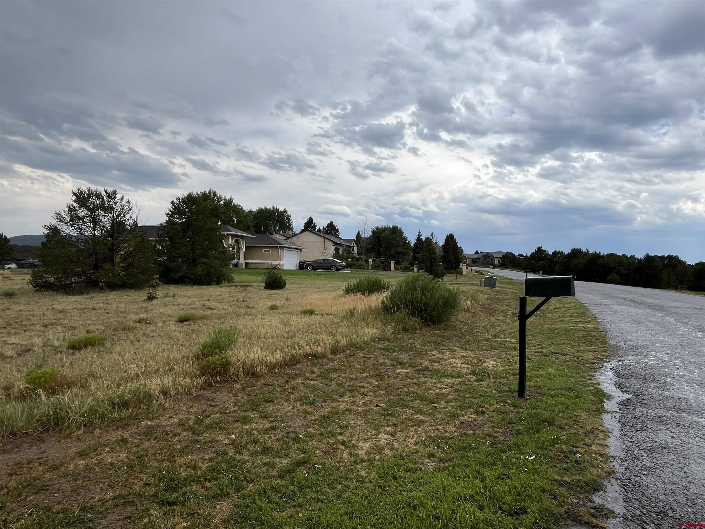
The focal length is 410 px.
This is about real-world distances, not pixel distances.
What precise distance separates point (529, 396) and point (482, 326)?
5.36m

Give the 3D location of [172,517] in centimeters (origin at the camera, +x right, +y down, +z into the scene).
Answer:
(-109, 153, 246)

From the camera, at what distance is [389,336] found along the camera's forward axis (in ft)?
26.8

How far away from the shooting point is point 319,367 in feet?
19.8

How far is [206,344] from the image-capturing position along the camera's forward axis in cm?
666

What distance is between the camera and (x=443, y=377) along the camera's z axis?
17.9 feet

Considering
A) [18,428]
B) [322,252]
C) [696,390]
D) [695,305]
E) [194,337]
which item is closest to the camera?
[18,428]

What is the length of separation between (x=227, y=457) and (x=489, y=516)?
6.43ft

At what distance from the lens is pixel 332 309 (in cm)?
1164

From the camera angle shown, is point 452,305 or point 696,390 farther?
point 452,305

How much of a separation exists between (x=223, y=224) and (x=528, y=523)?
148 feet

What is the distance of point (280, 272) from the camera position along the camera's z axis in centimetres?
2456

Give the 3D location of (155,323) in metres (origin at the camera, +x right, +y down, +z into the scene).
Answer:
(-5.12, 1.53, 10.59)

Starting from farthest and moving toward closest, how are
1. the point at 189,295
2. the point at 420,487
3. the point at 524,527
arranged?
the point at 189,295 > the point at 420,487 > the point at 524,527

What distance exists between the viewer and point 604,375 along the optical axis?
539cm

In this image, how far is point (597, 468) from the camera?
2.91 metres

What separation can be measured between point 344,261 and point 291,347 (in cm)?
4810

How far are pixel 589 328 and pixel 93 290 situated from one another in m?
20.3

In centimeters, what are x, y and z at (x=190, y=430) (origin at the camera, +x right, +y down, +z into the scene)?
(-150, 154, 376)

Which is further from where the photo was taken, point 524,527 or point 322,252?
point 322,252

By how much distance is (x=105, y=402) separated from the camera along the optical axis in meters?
4.16

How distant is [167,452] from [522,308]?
3835 mm

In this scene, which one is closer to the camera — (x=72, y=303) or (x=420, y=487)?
(x=420, y=487)
